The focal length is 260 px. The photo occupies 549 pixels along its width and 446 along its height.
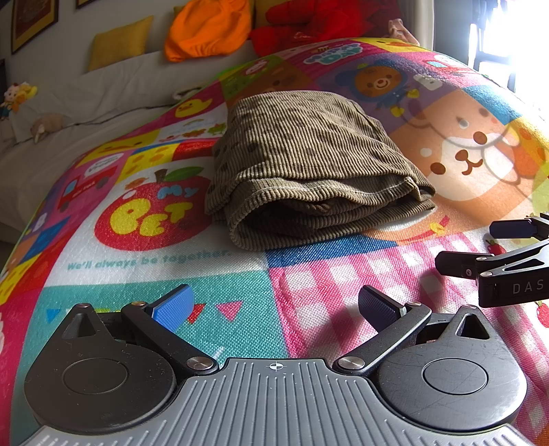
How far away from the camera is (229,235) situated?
20.1 centimetres

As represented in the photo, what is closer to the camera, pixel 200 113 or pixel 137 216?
pixel 137 216

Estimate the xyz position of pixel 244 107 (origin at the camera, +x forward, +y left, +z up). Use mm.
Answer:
(279, 36, 141)

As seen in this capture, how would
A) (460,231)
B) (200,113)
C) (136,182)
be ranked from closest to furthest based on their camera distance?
(460,231)
(136,182)
(200,113)

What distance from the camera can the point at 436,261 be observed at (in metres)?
0.166

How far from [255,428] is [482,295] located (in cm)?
12.5

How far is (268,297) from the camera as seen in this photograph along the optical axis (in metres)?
0.157

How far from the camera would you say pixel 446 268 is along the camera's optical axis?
15.6 cm

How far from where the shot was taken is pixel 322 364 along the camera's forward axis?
62mm

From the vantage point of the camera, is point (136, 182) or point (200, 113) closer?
point (136, 182)

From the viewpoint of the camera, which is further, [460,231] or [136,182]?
[136,182]

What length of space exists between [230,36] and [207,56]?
126 mm

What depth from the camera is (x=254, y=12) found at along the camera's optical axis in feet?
2.802

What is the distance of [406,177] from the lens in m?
0.214

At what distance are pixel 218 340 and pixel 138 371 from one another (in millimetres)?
83

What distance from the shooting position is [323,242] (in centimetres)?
19.6

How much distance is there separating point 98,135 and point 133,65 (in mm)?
476

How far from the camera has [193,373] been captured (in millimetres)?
58

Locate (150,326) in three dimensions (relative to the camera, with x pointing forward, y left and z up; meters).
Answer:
(0.077, 0.043, -0.034)

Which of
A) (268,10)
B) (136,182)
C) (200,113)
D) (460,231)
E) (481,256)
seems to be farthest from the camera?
(268,10)

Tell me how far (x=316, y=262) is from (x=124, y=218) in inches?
7.06

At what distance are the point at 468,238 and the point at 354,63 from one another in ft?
1.282

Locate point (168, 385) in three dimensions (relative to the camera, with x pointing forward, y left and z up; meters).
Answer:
(0.050, 0.026, -0.039)
